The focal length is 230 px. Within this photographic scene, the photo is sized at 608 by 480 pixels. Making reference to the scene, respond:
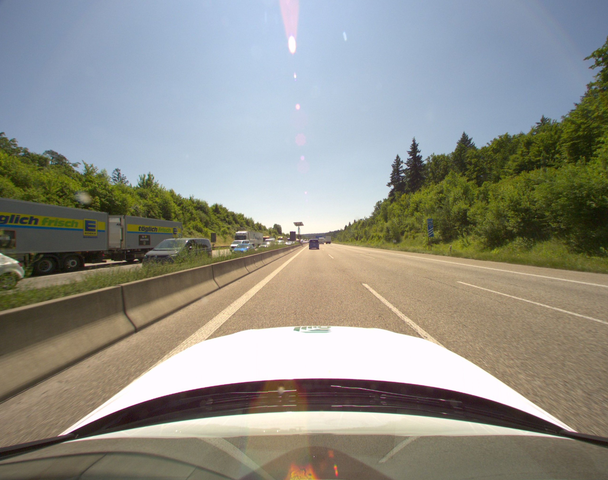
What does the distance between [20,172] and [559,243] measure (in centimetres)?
5276

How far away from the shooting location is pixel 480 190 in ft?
95.4

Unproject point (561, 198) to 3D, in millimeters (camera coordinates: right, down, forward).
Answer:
(17714, -2781, 15306)

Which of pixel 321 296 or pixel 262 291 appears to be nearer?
pixel 321 296

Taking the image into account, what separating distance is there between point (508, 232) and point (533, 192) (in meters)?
4.99

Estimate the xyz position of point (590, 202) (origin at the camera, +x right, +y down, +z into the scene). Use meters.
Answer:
(16.82, -2.15, 13.03)

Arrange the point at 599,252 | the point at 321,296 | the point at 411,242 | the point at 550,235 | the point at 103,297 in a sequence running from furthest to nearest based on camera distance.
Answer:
the point at 411,242
the point at 550,235
the point at 599,252
the point at 321,296
the point at 103,297

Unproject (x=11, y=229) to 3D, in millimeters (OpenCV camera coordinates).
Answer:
(-13781, -501, 11169)

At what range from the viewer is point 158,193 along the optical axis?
53.7 meters

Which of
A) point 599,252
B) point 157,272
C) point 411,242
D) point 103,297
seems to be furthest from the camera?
point 411,242

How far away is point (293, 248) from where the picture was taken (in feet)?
121

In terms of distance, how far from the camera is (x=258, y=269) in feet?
40.4

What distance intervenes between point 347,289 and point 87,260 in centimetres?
1712

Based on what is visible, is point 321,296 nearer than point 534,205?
Yes

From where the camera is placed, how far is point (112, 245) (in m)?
16.7

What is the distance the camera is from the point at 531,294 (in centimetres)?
601

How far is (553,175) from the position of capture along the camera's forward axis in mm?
16371

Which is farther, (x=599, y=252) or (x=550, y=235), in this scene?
(x=550, y=235)

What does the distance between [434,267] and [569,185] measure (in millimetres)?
11977

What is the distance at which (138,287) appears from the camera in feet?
14.3

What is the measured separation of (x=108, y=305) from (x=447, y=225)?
1366 inches

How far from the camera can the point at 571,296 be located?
5.76 meters

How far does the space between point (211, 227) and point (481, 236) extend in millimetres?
67788
